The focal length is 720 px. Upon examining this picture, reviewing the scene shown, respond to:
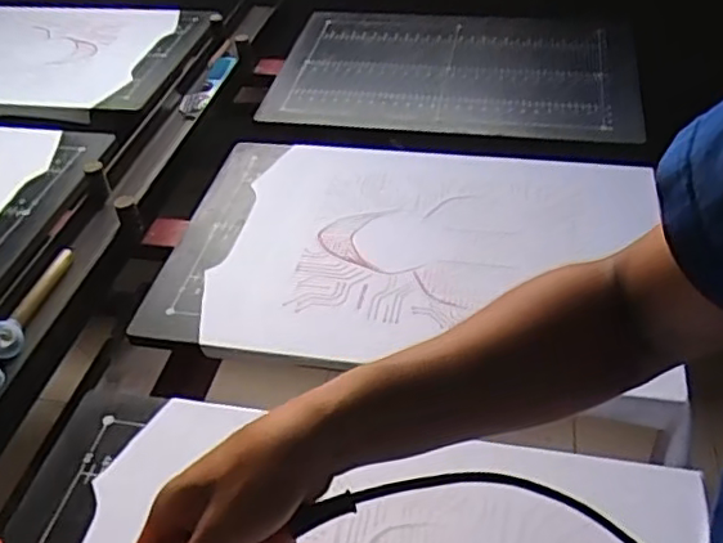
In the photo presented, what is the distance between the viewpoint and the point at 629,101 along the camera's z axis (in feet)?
3.783

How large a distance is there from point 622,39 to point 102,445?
1.125 metres

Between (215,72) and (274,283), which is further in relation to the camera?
(215,72)

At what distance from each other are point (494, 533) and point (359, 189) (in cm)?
53.9

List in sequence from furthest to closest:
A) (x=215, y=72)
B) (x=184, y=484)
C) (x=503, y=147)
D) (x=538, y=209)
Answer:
1. (x=215, y=72)
2. (x=503, y=147)
3. (x=538, y=209)
4. (x=184, y=484)

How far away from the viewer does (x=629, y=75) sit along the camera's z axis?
1.215 metres

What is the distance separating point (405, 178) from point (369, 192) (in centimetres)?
5.5

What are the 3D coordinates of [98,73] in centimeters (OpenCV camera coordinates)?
(-54.0, -40.6, 147.5)

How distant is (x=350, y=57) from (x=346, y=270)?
0.590m

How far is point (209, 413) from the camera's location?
2.420ft

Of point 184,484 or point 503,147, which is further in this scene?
point 503,147

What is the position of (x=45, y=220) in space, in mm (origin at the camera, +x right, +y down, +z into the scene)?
(-447, -72, 1017)

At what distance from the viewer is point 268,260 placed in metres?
0.909

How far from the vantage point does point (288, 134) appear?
1144 mm

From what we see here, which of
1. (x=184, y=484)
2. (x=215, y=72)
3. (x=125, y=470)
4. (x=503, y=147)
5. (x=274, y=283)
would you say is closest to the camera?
(x=184, y=484)

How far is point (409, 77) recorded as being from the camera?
1.282 meters

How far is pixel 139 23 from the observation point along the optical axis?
1.496m

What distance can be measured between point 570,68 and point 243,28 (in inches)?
26.44

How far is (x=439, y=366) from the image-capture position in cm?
42.3

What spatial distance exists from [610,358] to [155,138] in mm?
884

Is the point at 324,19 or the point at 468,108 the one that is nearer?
the point at 468,108

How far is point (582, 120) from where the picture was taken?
3.720 ft

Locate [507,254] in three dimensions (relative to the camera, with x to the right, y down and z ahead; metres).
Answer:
(0.186, -0.022, 0.913)
